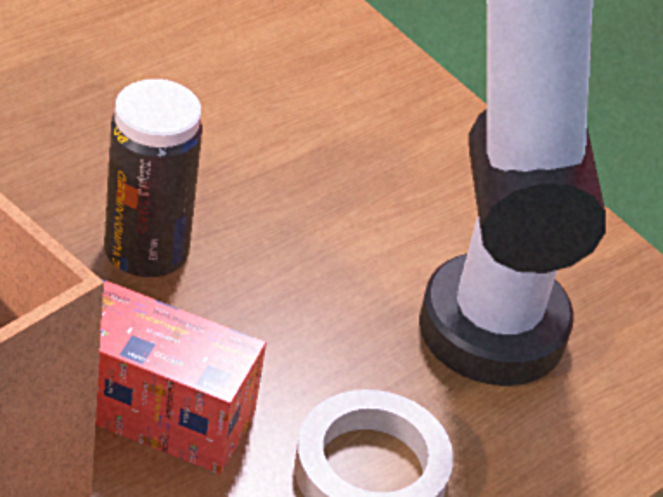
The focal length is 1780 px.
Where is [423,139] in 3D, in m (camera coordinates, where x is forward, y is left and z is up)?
(1.532, -0.079, 0.094)

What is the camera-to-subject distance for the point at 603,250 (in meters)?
1.46

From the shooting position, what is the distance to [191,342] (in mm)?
1225

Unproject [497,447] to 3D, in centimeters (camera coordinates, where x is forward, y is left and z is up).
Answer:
(129.7, -12.2, -14.6)

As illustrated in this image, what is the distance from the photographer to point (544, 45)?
1138mm

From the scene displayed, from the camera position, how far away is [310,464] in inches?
48.52

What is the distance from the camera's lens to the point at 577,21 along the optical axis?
113.4 cm

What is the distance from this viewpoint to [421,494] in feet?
4.03

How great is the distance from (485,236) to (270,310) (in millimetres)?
208

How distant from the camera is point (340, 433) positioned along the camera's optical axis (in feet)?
4.22

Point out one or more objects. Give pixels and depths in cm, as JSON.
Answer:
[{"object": "jar", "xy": [153, 177], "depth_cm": 129.1}, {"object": "box", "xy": [175, 378], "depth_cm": 120.0}]

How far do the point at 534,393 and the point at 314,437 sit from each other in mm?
189

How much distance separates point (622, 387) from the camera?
4.451 ft
